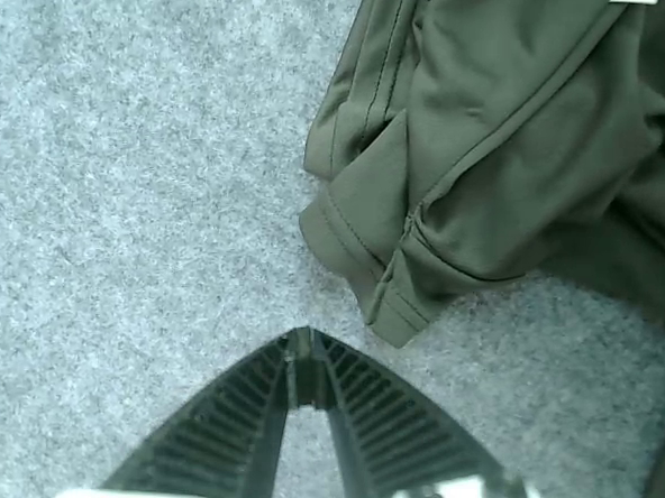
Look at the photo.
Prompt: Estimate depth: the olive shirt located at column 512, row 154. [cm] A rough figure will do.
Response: roughly 18 cm

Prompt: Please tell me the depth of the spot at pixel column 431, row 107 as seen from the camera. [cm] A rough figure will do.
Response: roughly 18 cm

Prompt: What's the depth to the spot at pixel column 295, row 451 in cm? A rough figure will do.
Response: roughly 23 cm

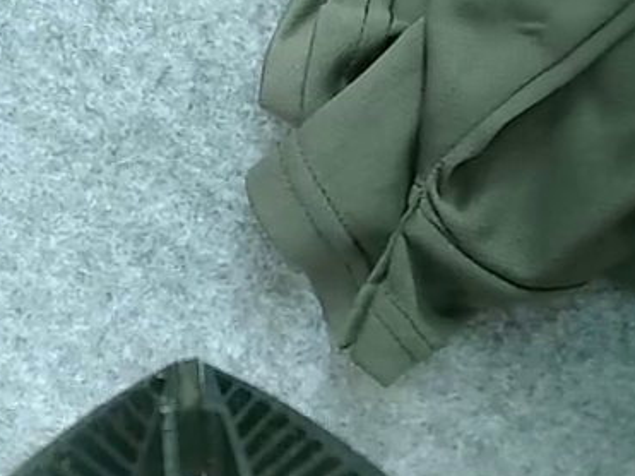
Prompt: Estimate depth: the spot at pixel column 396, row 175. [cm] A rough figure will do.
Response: roughly 20 cm

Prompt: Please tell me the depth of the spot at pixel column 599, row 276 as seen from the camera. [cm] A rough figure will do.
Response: roughly 23 cm

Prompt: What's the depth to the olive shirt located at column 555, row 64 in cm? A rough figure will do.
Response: roughly 18 cm

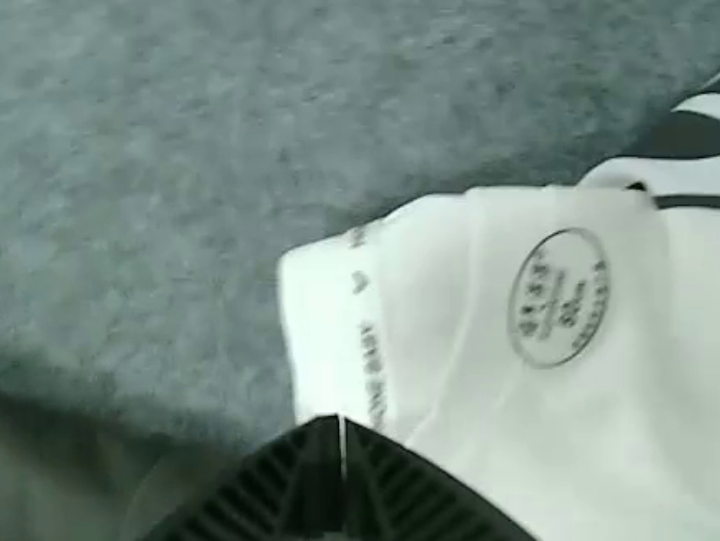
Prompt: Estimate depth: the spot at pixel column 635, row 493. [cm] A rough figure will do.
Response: roughly 18 cm

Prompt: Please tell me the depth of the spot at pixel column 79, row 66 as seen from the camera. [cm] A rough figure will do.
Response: roughly 27 cm

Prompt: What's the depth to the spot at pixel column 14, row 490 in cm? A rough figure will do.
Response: roughly 20 cm

